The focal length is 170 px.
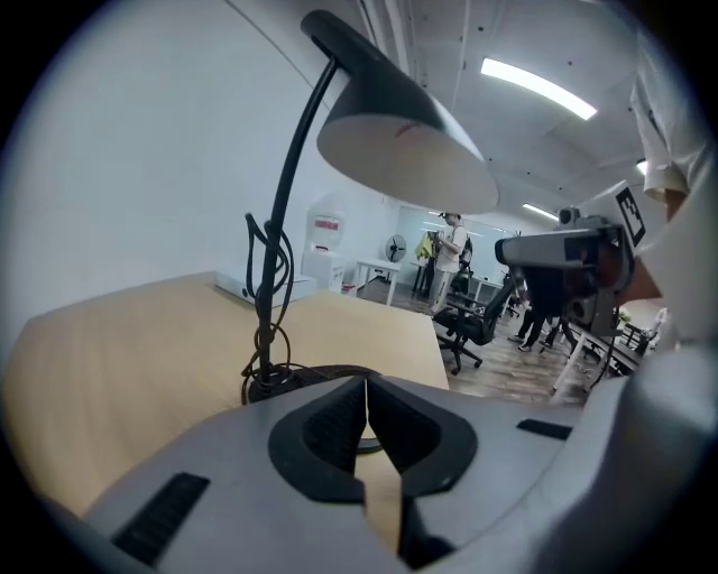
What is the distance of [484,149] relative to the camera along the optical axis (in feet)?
8.347

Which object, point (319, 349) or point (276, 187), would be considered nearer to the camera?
point (319, 349)

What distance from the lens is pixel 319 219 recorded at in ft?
4.347

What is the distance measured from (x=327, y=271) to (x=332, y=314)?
0.928 m

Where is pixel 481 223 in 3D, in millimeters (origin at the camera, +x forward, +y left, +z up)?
(3777, -3173, 1720)

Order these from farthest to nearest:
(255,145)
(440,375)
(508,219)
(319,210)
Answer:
(508,219), (319,210), (255,145), (440,375)

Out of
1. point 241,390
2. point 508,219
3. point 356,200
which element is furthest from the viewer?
point 508,219

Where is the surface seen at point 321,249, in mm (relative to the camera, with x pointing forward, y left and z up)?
(1411, 351, 335)

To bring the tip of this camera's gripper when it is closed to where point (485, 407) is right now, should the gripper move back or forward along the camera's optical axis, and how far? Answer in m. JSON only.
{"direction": "back", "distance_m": 0.051}

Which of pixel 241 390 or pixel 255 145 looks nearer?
pixel 241 390

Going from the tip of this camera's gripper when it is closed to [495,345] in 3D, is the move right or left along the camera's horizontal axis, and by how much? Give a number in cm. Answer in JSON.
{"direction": "right", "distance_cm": 187.6}

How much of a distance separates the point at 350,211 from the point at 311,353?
7.110 ft

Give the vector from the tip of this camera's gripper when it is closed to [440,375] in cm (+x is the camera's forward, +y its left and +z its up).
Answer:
(19.1, -14.9, -12.2)

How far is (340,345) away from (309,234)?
4.125 feet

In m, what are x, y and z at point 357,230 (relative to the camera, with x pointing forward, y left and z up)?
(2.573, 0.076, 0.913)

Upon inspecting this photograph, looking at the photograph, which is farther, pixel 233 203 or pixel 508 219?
pixel 508 219

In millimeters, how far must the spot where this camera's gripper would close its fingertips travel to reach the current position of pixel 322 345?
261

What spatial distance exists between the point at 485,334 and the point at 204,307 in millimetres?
1805

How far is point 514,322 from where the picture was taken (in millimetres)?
3052

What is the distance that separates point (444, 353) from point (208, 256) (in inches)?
83.37

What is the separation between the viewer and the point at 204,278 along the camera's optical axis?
22.53 inches

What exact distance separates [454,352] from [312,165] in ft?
7.021

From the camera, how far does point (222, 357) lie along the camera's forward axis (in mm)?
242

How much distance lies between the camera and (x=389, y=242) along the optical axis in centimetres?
459.1

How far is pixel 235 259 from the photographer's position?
2.631ft

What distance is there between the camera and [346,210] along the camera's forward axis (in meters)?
1.391

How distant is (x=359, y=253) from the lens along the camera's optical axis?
2.990 metres
